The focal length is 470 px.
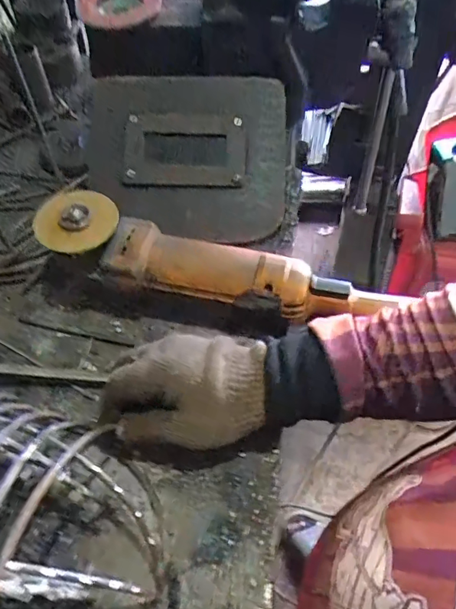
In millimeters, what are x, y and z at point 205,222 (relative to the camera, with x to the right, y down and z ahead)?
(-25, -92, 528)

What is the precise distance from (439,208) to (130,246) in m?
1.219

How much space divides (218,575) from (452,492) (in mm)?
179

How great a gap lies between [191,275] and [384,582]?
274mm

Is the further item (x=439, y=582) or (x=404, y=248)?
(x=404, y=248)

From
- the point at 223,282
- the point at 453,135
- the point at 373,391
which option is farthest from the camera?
the point at 453,135

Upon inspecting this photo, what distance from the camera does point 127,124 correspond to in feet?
1.719

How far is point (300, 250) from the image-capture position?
1.757 metres

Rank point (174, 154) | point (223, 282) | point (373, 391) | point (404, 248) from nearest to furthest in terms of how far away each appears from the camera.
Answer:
point (373, 391)
point (223, 282)
point (174, 154)
point (404, 248)

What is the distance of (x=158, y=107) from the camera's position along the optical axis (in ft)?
1.716

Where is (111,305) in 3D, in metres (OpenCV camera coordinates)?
(-0.116, 0.001, 0.476)

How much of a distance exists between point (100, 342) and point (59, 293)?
76 millimetres

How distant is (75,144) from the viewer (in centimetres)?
59.3

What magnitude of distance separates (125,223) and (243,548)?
292 mm

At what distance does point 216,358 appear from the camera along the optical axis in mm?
351

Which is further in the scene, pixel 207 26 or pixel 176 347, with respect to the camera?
pixel 207 26

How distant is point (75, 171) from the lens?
558 millimetres

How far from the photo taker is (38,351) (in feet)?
1.499

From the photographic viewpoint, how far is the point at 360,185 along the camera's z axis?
5.030ft

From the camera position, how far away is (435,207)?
139.8 cm

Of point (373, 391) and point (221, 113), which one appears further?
point (221, 113)

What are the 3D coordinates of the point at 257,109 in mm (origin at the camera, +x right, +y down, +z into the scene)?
(33, -214, 521)

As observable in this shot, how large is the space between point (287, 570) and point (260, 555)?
0.921 meters
